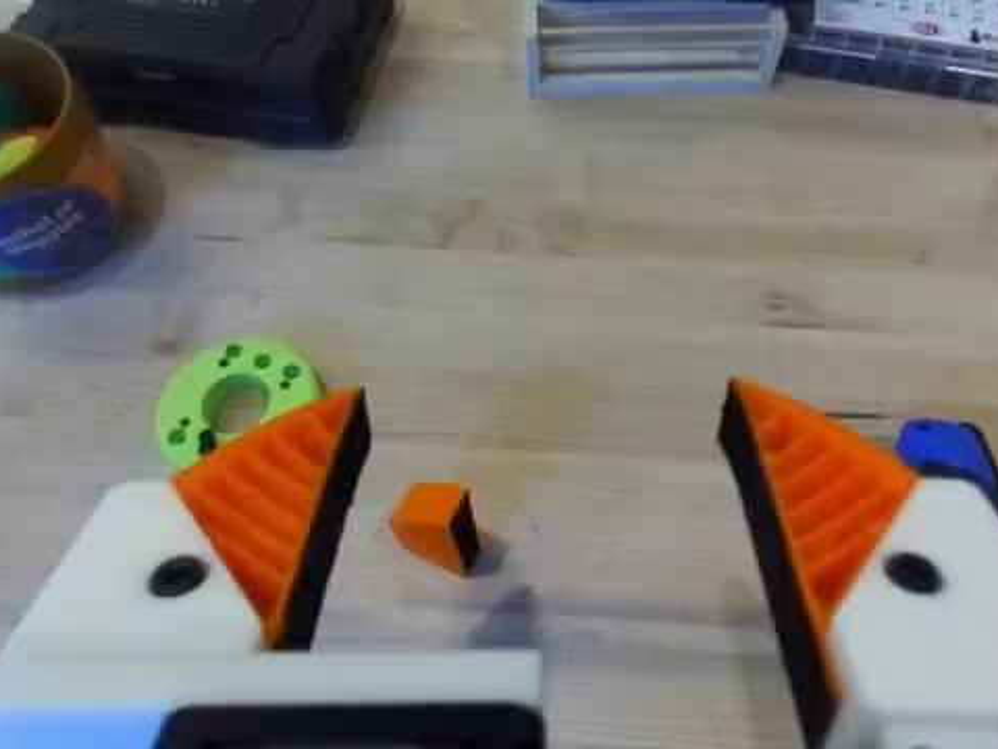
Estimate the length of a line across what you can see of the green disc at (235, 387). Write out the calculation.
Real size ≈ 8.5 cm
Endpoints: (156, 429), (298, 354)
Size in pixels = √((298 − 156)² + (429 − 354)²) = 161 px
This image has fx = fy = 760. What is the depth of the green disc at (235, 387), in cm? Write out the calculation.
Depth = focal length × real size ÷ size in pixels = 760 × 8.5 ÷ 161 = 40.1 cm
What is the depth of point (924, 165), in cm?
53.3
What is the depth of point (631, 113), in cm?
55.7
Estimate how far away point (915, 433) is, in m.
0.405
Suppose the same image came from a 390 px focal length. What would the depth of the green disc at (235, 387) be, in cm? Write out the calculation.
Depth = focal length × real size ÷ size in pixels = 390 × 8.5 ÷ 161 = 20.6 cm
